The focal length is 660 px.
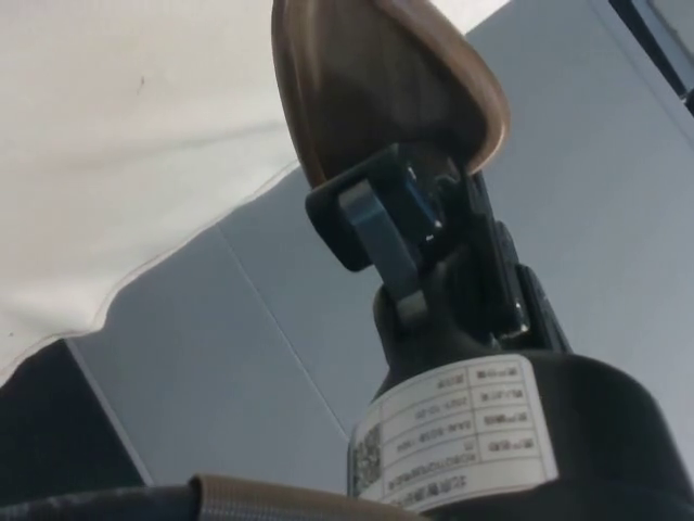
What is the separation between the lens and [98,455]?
3.381 ft

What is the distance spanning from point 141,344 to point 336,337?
30.8 centimetres

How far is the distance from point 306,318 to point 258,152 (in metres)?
0.490

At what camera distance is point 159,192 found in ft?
1.685

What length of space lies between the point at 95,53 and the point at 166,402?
809 millimetres

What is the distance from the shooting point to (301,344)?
1.020 meters

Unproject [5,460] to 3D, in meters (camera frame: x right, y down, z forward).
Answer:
(-0.505, 0.278, 0.979)

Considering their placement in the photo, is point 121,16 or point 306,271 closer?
point 121,16

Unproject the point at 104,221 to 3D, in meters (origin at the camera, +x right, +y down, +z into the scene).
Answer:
(-0.186, -0.038, 0.505)

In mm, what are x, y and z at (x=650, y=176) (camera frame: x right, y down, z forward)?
(444, -141, 981)

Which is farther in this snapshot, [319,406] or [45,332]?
[319,406]

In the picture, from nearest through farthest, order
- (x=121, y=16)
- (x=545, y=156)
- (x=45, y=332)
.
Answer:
(x=121, y=16) < (x=45, y=332) < (x=545, y=156)

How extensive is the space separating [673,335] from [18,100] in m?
0.966

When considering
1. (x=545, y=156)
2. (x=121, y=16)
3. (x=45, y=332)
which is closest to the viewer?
(x=121, y=16)

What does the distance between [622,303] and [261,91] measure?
29.43 inches

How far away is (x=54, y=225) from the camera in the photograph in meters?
0.463

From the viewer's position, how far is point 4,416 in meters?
0.975

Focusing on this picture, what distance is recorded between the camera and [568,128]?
0.980 meters

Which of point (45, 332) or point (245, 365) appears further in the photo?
point (245, 365)

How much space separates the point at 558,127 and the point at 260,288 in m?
0.507

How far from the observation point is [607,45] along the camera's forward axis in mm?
960

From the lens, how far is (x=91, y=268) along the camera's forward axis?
22.73 inches

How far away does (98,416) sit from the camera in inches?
40.47
